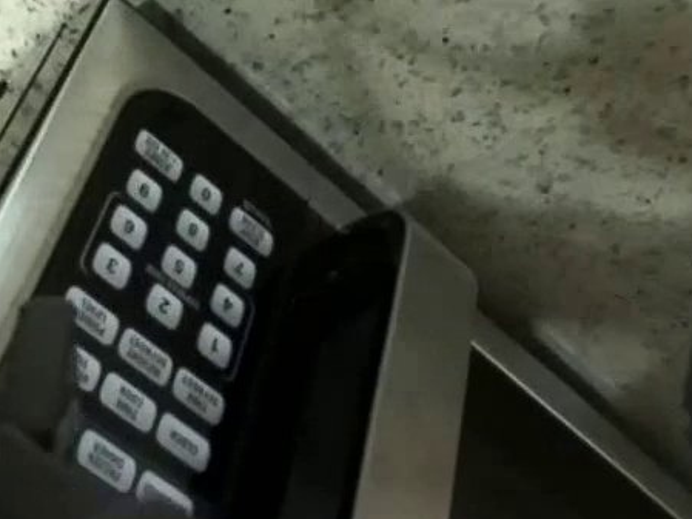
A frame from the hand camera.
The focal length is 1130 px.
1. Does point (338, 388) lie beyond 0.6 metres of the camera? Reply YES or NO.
NO
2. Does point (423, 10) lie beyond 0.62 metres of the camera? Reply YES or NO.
NO
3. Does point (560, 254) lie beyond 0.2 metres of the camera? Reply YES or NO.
YES
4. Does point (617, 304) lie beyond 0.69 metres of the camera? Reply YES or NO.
NO
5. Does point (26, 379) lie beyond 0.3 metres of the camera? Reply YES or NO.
NO
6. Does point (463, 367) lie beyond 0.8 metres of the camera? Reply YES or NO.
NO
